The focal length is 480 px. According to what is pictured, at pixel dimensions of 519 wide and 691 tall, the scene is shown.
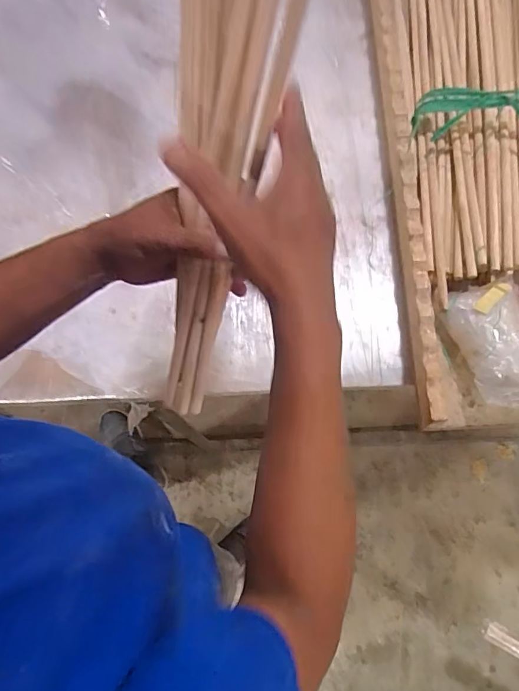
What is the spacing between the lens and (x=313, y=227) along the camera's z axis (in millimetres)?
340

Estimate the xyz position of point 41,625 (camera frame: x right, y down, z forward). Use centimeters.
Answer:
(-9.0, 11.8, 19.5)

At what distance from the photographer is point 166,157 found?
0.344 meters

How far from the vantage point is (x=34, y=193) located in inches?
32.83

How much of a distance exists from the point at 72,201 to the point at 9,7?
1.536ft

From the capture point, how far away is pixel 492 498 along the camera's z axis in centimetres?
131.4

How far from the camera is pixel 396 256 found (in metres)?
0.733

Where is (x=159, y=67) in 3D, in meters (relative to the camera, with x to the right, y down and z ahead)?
(-0.171, -0.483, 0.910)

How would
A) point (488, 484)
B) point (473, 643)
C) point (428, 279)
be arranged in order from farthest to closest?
1. point (488, 484)
2. point (473, 643)
3. point (428, 279)

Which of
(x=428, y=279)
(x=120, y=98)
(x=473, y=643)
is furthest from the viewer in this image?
(x=473, y=643)

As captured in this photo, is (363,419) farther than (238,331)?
Yes

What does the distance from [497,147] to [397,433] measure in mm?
853

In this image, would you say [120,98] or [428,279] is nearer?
[428,279]

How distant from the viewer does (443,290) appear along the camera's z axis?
654 millimetres

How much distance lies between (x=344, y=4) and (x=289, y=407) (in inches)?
37.37

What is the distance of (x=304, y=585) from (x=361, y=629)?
3.739 feet

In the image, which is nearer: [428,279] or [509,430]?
[428,279]

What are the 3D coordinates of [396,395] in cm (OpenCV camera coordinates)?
(40.2, 15.2, 134.5)

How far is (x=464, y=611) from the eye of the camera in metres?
1.214

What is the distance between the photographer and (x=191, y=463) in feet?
4.585

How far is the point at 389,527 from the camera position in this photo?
1.302 metres

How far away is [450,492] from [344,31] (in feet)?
3.772
